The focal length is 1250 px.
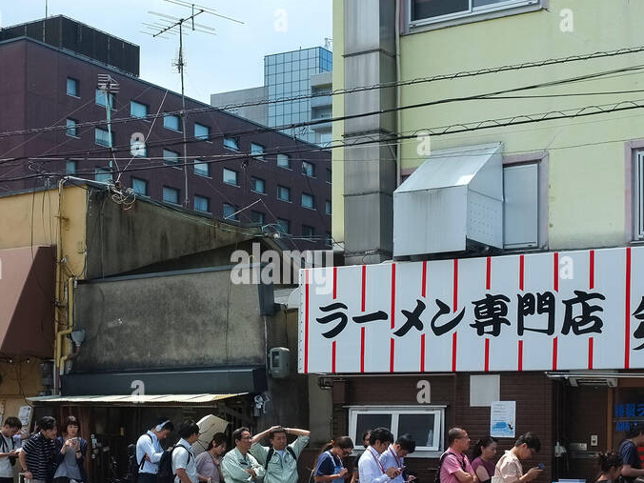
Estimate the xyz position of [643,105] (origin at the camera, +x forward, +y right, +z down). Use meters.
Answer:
(14.89, 3.77, -1.59)

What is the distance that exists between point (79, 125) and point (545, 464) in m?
41.9

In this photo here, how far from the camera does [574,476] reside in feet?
48.3

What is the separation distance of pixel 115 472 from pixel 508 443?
6.64 m

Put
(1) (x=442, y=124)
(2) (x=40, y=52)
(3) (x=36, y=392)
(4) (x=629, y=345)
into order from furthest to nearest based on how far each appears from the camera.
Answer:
(2) (x=40, y=52) → (3) (x=36, y=392) → (1) (x=442, y=124) → (4) (x=629, y=345)

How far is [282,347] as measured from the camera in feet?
56.2

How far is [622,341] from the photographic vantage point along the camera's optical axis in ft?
45.8

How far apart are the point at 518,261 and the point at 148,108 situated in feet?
186

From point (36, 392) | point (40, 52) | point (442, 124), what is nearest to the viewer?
point (442, 124)

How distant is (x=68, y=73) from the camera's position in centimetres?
6592

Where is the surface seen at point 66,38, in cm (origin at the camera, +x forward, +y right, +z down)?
(6684, -1364, -1080)

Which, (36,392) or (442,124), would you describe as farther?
(36,392)

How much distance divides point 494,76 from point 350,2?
2391 mm

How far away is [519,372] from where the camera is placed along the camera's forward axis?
1471cm

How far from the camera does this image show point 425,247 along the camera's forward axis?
15179mm

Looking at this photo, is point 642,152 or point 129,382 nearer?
point 642,152

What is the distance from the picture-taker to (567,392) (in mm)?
14818

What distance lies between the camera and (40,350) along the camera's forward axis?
61.8ft

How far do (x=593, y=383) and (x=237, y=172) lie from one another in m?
59.7

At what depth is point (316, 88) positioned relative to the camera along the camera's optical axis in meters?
65.0

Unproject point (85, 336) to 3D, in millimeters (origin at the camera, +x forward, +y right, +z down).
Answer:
(19043, -3640, 1462)

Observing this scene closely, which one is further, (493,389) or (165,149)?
(165,149)

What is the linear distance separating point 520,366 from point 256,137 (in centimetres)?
5894
